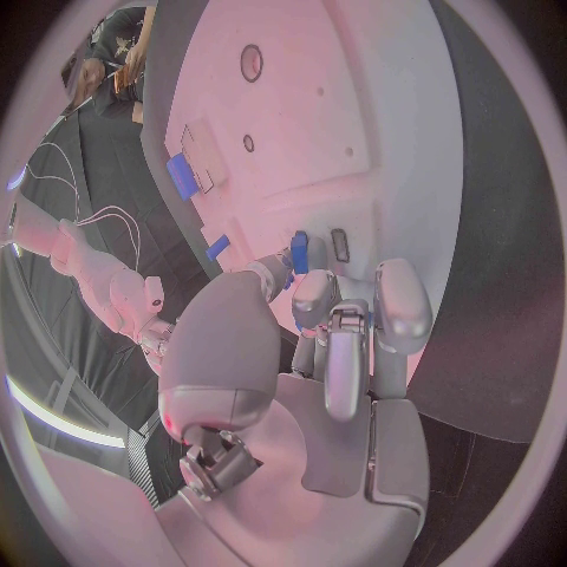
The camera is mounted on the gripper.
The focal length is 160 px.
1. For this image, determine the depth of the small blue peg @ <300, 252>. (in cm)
About 12.1 centimeters
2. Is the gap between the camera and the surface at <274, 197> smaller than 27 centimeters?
Yep
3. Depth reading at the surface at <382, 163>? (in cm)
About 6.8 centimeters
